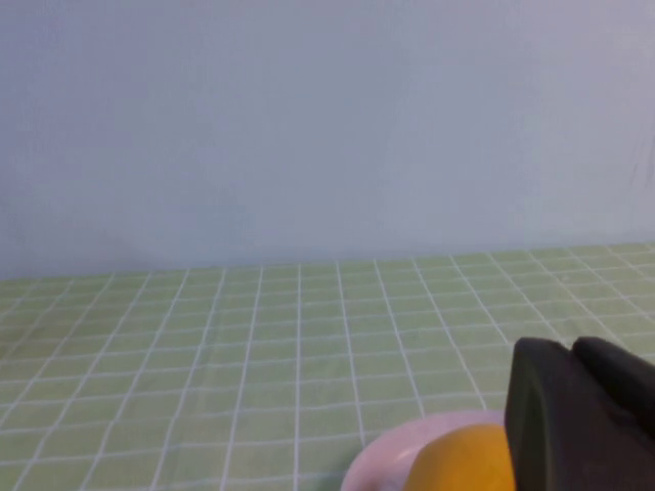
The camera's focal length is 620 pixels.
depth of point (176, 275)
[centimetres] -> 80.5 cm.
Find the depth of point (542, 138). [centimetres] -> 75.5 cm.
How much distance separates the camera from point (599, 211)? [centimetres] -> 80.1 cm.
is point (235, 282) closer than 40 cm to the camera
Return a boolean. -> False
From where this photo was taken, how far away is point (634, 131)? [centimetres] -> 75.7 cm.
